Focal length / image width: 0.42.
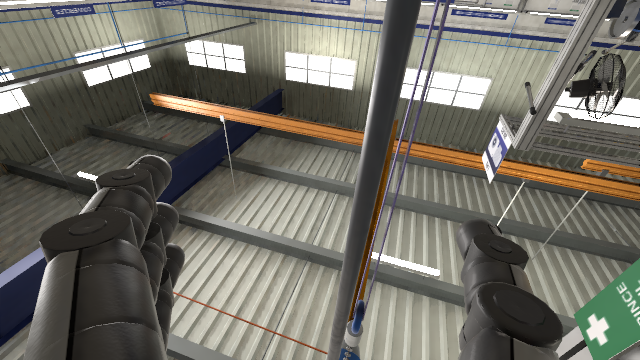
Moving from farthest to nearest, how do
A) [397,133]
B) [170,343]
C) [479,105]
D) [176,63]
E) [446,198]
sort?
[176,63] > [397,133] > [479,105] > [446,198] > [170,343]

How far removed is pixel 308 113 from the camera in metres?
10.444

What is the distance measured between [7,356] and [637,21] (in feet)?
24.486

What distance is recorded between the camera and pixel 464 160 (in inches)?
161.66

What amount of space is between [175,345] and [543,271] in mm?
6597

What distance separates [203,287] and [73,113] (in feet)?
23.742

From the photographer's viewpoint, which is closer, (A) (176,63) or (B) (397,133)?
(B) (397,133)

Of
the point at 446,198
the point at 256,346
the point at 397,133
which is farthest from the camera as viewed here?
the point at 397,133

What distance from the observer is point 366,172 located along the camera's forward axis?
12.43 inches

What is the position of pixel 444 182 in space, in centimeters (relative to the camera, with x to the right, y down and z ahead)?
(344.4, 6.9, 770.1)

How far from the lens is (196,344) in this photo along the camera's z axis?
3.760 m

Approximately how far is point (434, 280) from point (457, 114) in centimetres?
612.3

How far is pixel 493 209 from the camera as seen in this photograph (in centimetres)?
683.7

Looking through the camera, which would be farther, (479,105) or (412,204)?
(479,105)

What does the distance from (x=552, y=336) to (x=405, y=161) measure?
0.415 m

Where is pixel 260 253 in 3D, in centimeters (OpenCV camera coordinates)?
(-116.7, 144.1, 545.9)

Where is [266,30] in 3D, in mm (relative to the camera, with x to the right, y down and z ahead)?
(-1768, -4940, 9197)

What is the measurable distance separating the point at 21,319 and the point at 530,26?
11.601m

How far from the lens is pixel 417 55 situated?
8.263 metres

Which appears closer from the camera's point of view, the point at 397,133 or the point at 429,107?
the point at 429,107

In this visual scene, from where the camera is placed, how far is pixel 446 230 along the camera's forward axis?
20.487 ft

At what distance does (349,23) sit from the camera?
8359mm

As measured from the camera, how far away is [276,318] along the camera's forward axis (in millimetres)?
4459
